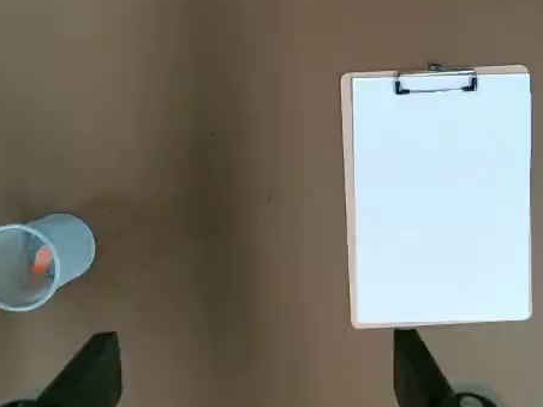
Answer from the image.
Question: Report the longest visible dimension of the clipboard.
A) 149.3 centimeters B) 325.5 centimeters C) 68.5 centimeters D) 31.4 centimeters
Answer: D) 31.4 centimeters

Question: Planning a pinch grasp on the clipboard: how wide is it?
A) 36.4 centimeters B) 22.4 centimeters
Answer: B) 22.4 centimeters

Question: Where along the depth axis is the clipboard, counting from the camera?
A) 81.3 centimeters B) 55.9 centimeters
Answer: B) 55.9 centimeters

